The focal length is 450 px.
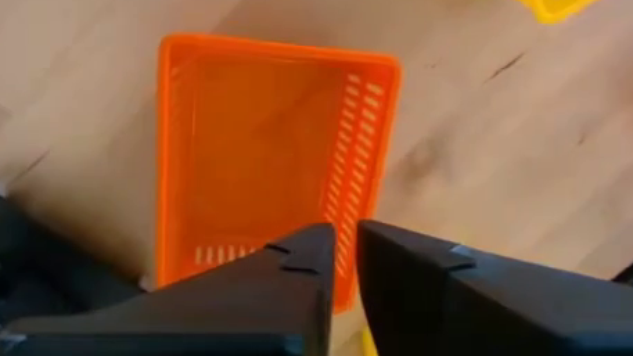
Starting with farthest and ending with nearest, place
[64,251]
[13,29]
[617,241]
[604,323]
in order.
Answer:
[617,241] > [64,251] > [13,29] > [604,323]

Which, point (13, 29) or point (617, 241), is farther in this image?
point (617, 241)

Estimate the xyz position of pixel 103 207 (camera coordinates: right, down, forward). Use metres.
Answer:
(-0.126, 0.017, 0.260)

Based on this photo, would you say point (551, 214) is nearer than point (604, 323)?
No

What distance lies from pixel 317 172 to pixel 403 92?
0.074 meters

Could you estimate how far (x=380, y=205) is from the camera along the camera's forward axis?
314 millimetres

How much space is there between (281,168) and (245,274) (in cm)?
22.1

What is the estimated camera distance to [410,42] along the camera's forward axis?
10.71 inches

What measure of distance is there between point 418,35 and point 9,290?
282 millimetres

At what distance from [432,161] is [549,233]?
13.7cm

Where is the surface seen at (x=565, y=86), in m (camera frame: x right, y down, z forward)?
(0.174, -0.064, 0.317)

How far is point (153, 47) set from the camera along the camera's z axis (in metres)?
0.234

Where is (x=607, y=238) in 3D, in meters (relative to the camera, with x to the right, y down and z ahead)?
(0.249, 0.052, 0.394)

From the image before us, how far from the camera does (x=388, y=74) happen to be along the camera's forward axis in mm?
224

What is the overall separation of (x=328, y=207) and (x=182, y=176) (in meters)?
0.096

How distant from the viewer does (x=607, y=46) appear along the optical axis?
313 mm

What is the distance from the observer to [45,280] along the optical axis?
0.257 m

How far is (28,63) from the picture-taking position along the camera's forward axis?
0.220m

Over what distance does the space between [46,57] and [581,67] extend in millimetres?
335

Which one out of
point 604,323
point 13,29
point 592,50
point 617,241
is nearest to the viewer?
point 604,323

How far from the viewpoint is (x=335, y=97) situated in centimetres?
27.1

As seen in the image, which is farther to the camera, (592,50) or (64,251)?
(592,50)

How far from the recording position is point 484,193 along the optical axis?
1.099 feet
